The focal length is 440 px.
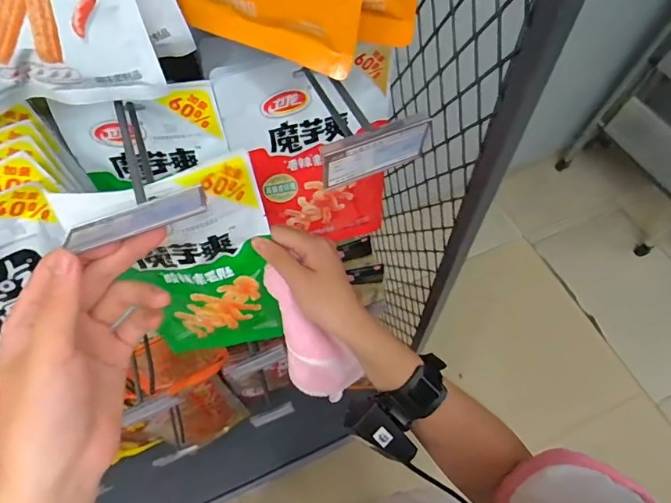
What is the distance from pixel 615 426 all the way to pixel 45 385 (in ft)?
5.423

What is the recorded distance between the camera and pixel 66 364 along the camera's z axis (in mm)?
214

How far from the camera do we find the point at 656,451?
1.335m

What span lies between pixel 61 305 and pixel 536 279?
1557mm

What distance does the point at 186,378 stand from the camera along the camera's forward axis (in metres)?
0.796

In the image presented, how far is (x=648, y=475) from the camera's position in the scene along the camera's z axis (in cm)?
137.1

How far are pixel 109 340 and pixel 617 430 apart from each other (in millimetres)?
1623

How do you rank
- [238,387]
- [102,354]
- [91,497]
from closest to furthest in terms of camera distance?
[91,497] → [102,354] → [238,387]

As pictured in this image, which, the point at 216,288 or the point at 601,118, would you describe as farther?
the point at 601,118

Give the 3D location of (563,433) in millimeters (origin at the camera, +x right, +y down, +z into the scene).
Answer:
(786, 630, 1521)

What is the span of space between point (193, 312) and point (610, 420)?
1.487m

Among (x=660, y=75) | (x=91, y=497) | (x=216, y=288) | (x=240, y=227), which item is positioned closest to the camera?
(x=91, y=497)

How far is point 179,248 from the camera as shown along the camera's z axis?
0.362m

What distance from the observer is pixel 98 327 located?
259mm

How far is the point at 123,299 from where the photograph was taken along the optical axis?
0.843 ft

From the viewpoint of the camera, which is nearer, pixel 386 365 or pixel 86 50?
pixel 86 50

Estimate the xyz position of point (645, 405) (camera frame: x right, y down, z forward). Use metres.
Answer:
(0.923, 0.460, 1.312)

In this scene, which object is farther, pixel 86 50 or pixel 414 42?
pixel 414 42

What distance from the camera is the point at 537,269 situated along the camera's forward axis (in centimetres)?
154.0

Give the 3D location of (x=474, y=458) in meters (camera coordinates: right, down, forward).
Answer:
(0.128, 0.191, 0.405)

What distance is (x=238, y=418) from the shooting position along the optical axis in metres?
1.057

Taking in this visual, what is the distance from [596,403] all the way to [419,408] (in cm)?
133.8

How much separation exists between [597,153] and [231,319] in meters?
1.677
